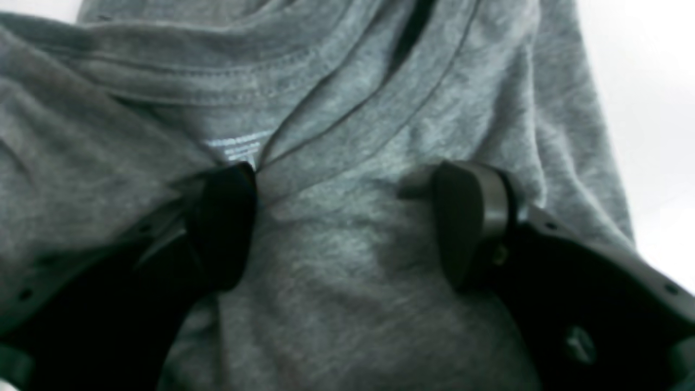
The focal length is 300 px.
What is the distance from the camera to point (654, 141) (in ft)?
0.36

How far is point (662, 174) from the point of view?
109mm
